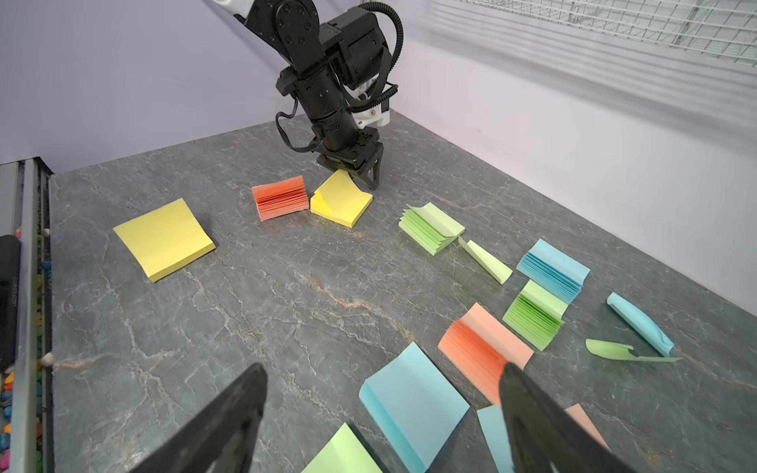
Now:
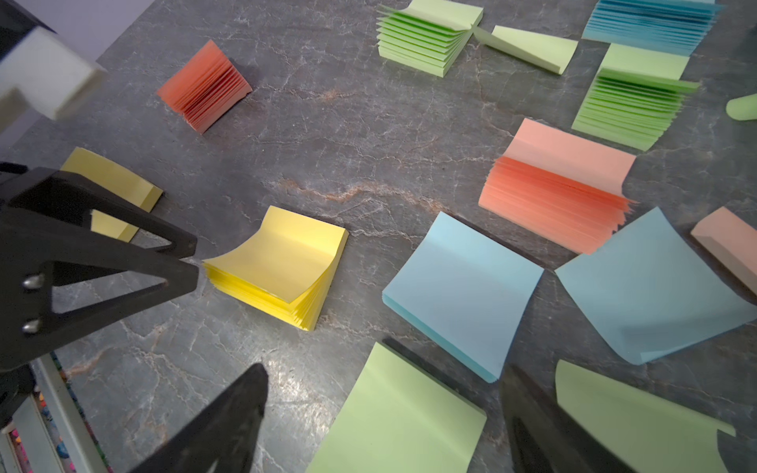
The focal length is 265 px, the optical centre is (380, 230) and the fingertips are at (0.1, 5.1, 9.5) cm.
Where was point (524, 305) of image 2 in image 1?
[452, 428]
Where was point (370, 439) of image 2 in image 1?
out of view
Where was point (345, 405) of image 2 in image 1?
[304, 470]
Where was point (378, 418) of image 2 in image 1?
out of view
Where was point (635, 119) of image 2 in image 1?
[535, 329]
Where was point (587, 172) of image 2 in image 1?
[506, 351]
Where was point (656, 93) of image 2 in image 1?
[547, 318]
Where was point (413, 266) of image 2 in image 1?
[387, 373]
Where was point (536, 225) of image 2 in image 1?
[471, 375]
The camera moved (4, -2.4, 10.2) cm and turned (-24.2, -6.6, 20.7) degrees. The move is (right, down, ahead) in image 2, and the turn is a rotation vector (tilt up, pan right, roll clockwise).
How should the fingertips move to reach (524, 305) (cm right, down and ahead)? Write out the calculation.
In image 1: (452, 428)
Lens distortion: small, but non-square pixels can throw off triangulation
Estimated depth ≈ 16.6 cm
Right of the camera ≈ 9.0 cm
Down from the camera ≈ 4.4 cm
Offset = (right, down, depth) − fingertips = (9.0, 4.4, 16.6) − (0.1, 5.1, 9.5) = (8.9, -0.7, 7.1) cm
Is that point where the fingertips would close? no
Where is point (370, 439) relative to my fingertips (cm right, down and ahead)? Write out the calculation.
In image 1: out of view, so can't triangulate
Estimated depth ≈ 15.9 cm
Right of the camera ≈ -0.6 cm
Down from the camera ≈ 11.7 cm
Offset = (right, down, depth) − fingertips = (-0.6, 11.7, 15.9) − (0.1, 5.1, 9.5) = (-0.7, 6.6, 6.4) cm
Is that point where the fingertips would close? no
